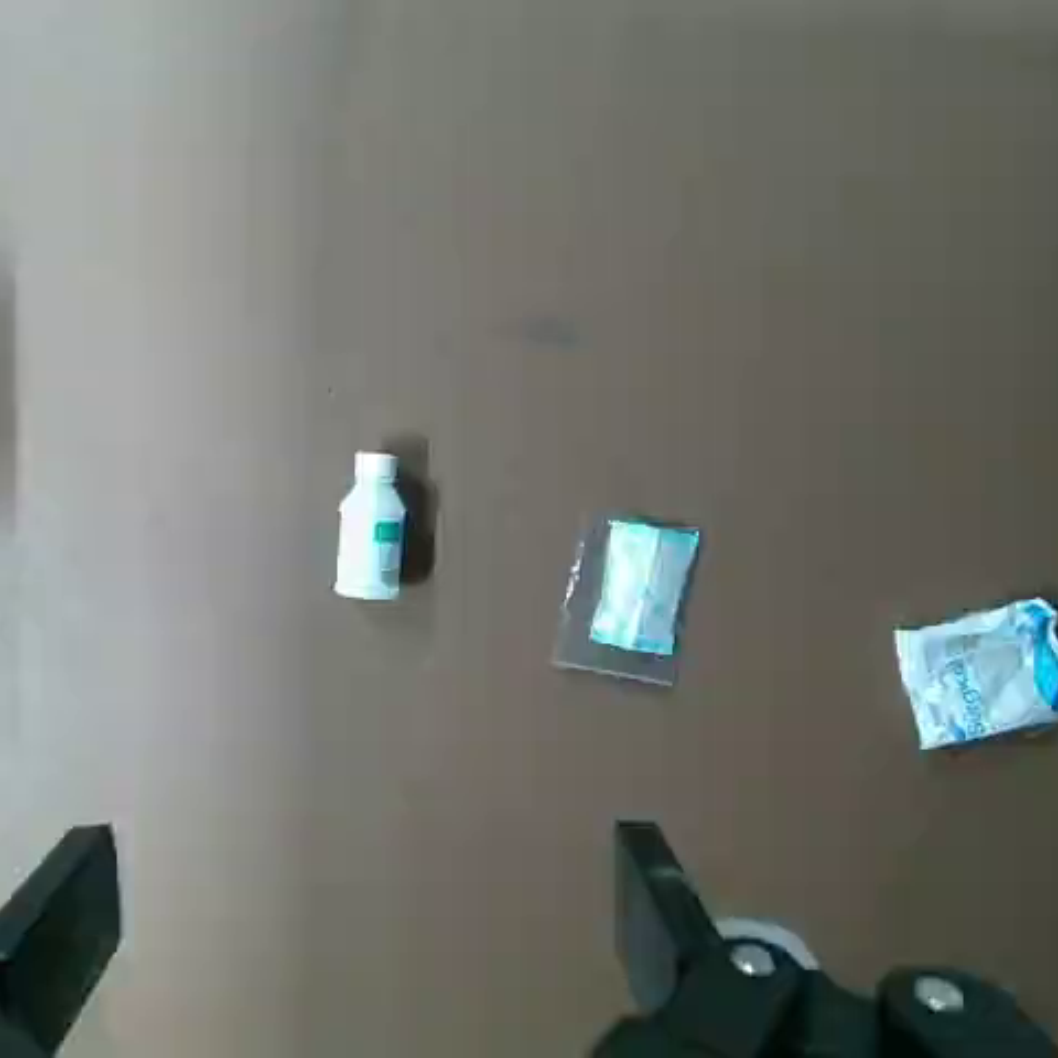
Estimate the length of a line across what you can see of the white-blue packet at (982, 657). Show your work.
Actual span ≈ 8.6 cm
Edge pixels: (972, 615), (1001, 732)
Span in the image = √((1001 - 972)² + (732 - 615)²) = 121 px
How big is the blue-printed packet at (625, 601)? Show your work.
Actual span ≈ 11.7 cm
Edge pixels: (612, 674), (641, 516)
Span in the image = √((641 - 612)² + (674 - 516)²) = 161 px
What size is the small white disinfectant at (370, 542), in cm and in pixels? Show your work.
Actual span ≈ 10.1 cm
Edge pixels: (367, 598), (376, 453)
Span in the image = √((376 - 367)² + (598 - 453)²) = 145 px
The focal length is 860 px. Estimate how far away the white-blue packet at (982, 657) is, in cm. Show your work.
Distance from the camera = focal length · actual span / span in the image = 860 · 8.6 / 121 = 61.1 cm
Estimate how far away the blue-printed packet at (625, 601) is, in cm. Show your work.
Distance from the camera = focal length · actual span / span in the image = 860 · 11.7 / 161 = 62.5 cm
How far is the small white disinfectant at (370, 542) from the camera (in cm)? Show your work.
Distance from the camera = focal length · actual span / span in the image = 860 · 10.1 / 145 = 59.9 cm
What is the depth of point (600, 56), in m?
0.59
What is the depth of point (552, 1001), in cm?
64.8
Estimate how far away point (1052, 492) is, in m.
0.60
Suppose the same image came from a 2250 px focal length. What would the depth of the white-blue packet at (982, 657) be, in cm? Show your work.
Distance from the camera = focal length · actual span / span in the image = 2250 · 8.6 / 121 = 159.9 cm
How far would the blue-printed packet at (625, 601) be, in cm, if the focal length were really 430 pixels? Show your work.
Distance from the camera = focal length · actual span / span in the image = 430 · 11.7 / 161 = 31.2 cm
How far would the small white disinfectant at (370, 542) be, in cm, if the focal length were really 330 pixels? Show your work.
Distance from the camera = focal length · actual span / span in the image = 330 · 10.1 / 145 = 23.0 cm
